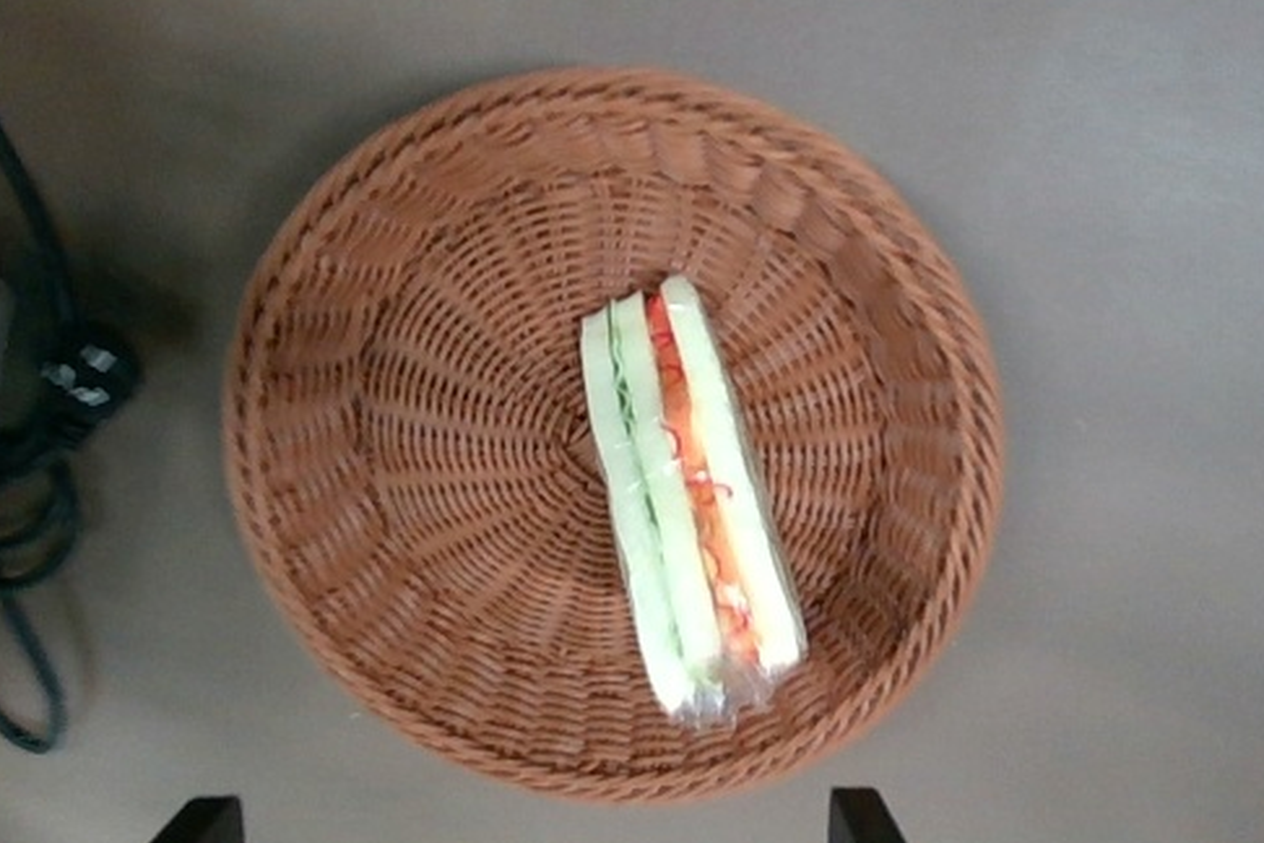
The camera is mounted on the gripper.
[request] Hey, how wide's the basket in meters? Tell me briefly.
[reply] roughly 0.284 m
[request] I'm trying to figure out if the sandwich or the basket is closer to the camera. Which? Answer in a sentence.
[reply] I'd say the sandwich.
